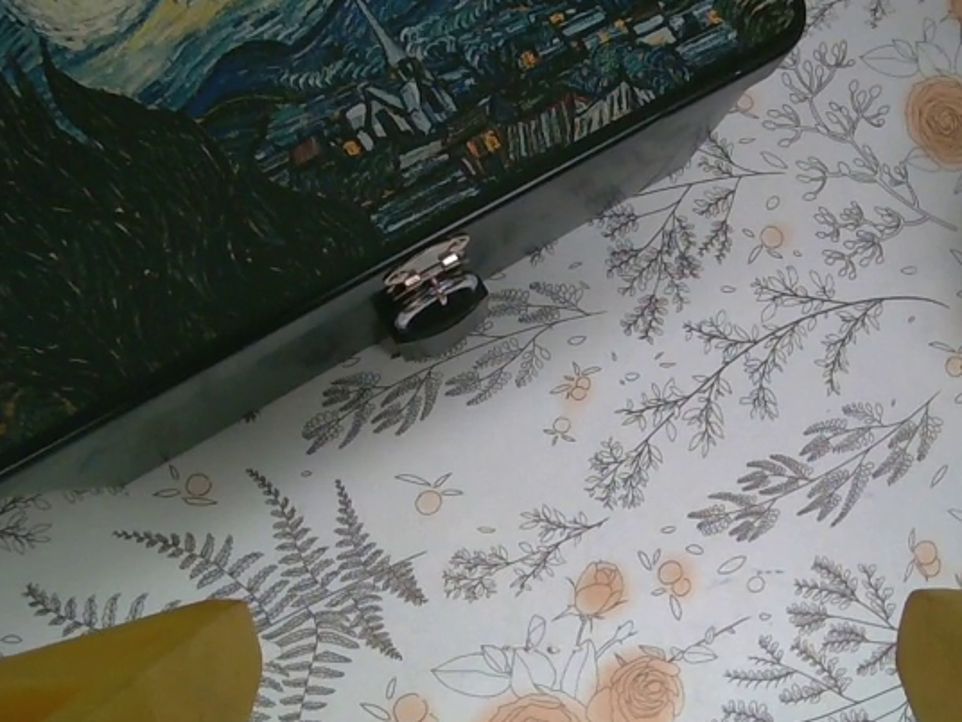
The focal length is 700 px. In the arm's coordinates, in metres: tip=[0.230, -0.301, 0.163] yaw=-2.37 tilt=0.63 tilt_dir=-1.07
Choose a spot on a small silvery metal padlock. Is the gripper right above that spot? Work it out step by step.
Small silvery metal padlock: at (431, 290)
Spot straight below the gripper: (493, 538)
Gap right in the image: about -0.021 m
Gap up in the image: about 0.070 m
Image right, in the arm's axes = (cos(yaw), sin(yaw)) = (cos(-2.37), sin(-2.37)) = (-0.717, -0.697)
Image up, in the arm's axes = (-sin(yaw), cos(yaw)) = (0.697, -0.717)
Move = gap right * image right + gap up * image up = -0.021 * (-0.717, -0.697) + 0.070 * (0.697, -0.717) = (0.064, -0.036) m
Target = tip + move = (0.230, -0.301) + (0.064, -0.036) = (0.294, -0.337) m
Distance to move = sqrt(0.064^2 + (-0.036)^2) = 0.073 m
Lined up (within 0.02 m)? 0.073 >= 0.02, so no
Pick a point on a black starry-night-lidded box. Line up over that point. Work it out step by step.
Black starry-night-lidded box: at (257, 117)
Spot straight below the gripper: (493, 538)
Gap right in the image: about -0.060 m
Gap up in the image: about 0.100 m
Image right, in the arm's axes = (cos(yaw), sin(yaw)) = (cos(-2.37), sin(-2.37)) = (-0.717, -0.697)
Image up, in the arm's axes = (-sin(yaw), cos(yaw)) = (0.697, -0.717)
Move = gap right * image right + gap up * image up = -0.060 * (-0.717, -0.697) + 0.100 * (0.697, -0.717) = (0.113, -0.030) m
Target = tip + move = (0.230, -0.301) + (0.113, -0.030) = (0.343, -0.331) m
Distance to move = sqrt(0.113^2 + (-0.030)^2) = 0.117 m
Lined up to begin with (within 0.02 m)? 0.117 >= 0.02, so no
